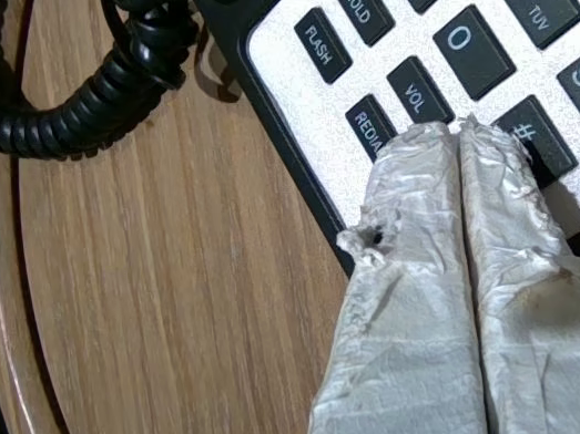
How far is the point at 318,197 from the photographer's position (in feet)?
0.50

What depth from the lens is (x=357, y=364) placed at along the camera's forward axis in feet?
0.26

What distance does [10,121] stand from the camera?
231 mm

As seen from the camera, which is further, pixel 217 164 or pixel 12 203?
pixel 12 203

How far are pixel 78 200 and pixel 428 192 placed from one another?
0.17 m

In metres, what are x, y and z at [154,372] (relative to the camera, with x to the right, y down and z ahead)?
(-0.040, 0.047, 0.227)

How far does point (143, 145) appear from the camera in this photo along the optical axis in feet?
0.73

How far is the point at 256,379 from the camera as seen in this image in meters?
0.21

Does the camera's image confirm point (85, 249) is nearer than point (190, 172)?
No

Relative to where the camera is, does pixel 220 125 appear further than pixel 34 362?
No

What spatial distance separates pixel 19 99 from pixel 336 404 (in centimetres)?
20.2

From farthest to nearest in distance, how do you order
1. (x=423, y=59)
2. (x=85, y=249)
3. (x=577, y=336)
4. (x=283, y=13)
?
1. (x=85, y=249)
2. (x=283, y=13)
3. (x=423, y=59)
4. (x=577, y=336)

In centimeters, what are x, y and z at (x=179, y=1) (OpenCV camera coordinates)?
(-2.6, -5.2, 17.4)

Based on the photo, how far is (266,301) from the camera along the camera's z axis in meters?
0.20

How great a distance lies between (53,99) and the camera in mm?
242

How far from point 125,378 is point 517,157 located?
16.6cm

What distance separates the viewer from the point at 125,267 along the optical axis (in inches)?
9.07

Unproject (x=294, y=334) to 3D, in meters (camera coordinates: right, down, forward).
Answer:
(0.002, 0.032, 0.197)

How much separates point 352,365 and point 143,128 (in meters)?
0.16

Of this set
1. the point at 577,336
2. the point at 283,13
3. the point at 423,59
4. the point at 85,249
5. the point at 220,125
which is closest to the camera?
the point at 577,336

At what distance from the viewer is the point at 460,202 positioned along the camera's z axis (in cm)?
9.9

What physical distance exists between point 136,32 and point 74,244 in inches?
3.57
